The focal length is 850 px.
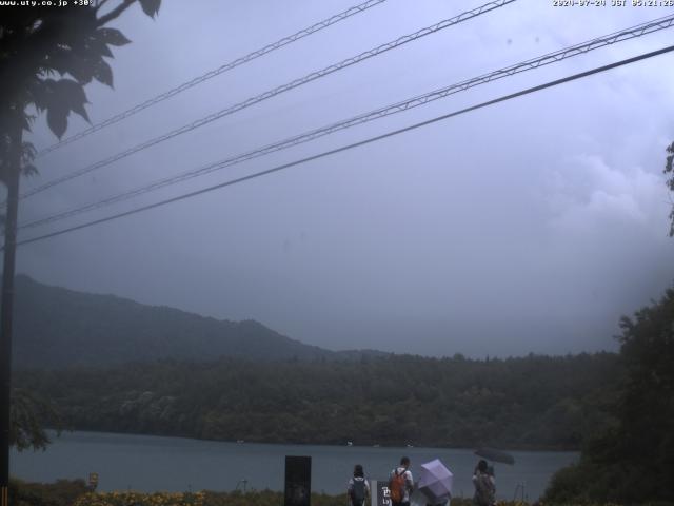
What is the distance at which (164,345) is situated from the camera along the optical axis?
7756cm

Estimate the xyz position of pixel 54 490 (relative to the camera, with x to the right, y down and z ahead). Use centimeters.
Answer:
(-851, 715, 2548)

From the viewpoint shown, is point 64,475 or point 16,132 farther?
point 64,475

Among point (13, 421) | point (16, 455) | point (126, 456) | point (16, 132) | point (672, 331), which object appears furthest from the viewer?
point (16, 455)

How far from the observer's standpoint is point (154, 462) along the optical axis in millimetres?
42812

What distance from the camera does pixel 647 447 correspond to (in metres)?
27.6

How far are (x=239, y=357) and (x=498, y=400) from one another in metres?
38.0

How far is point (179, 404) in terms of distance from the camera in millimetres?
43719

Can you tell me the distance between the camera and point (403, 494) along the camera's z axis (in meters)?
16.9

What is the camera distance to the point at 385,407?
39125 millimetres

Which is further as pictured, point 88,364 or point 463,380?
point 88,364

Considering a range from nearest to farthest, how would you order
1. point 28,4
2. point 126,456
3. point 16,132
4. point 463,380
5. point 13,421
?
point 28,4 → point 16,132 → point 13,421 → point 463,380 → point 126,456

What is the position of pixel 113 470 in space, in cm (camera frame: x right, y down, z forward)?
(-1106, 1074, 4181)

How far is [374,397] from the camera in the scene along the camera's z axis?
130 ft

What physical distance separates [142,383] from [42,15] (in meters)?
42.9

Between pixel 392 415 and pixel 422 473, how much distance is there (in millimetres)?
20532

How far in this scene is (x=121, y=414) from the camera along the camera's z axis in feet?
131

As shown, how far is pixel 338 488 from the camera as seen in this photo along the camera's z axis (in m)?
32.4

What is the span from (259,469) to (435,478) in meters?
24.4

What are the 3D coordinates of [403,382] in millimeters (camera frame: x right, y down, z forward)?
(3180, 6135, 40250)

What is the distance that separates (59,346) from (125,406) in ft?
65.8

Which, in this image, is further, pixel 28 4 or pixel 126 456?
pixel 126 456

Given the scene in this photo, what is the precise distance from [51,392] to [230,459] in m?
10.4
